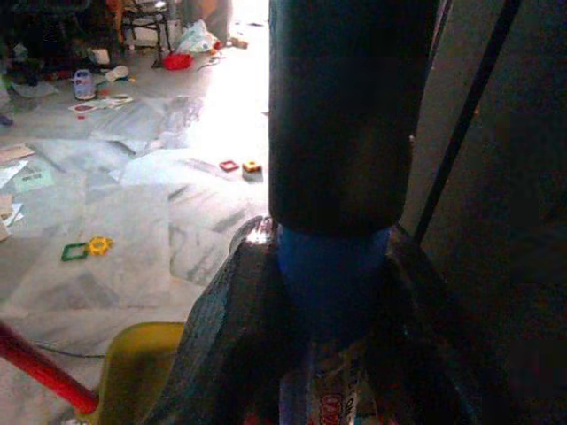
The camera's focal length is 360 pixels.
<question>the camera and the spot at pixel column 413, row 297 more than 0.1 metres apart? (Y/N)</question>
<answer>N</answer>
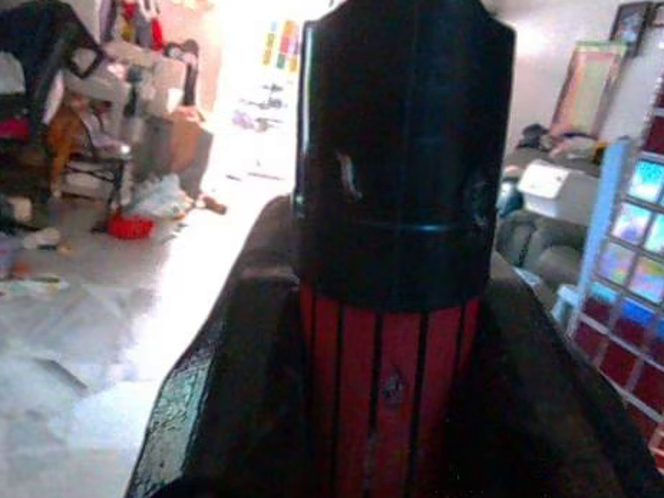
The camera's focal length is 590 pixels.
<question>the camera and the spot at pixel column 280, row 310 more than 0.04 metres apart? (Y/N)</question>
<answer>Y</answer>
